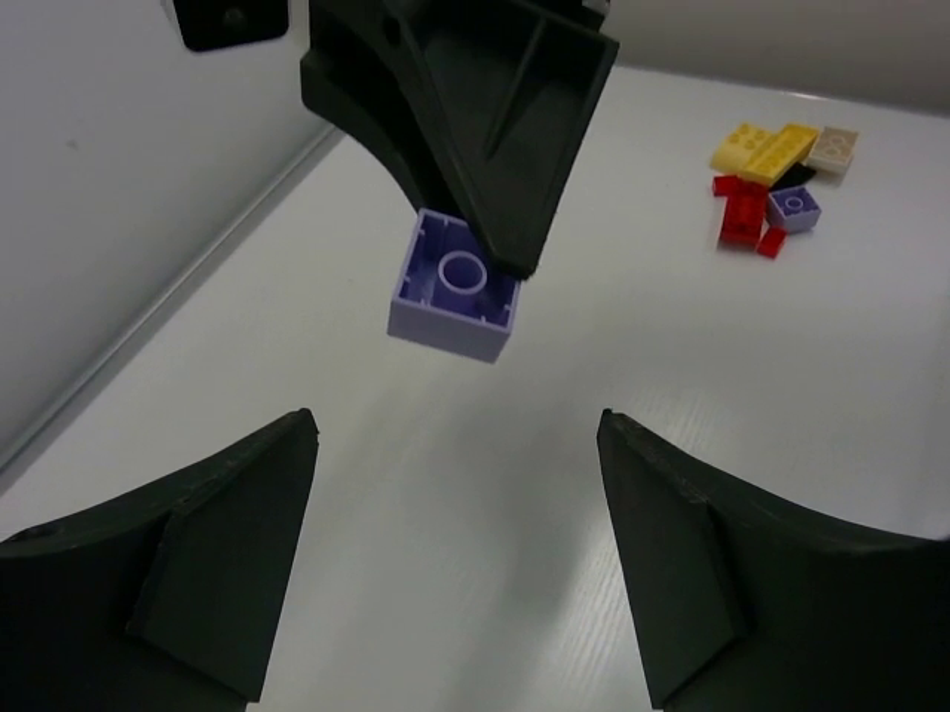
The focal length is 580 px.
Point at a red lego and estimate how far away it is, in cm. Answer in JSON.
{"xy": [769, 245], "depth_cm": 47.8}
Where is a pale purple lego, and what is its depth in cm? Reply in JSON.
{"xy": [453, 304], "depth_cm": 15.9}
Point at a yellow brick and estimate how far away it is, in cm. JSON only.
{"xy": [744, 144], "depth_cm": 53.4}
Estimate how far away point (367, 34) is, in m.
0.17
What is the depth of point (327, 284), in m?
0.55
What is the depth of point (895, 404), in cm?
39.6
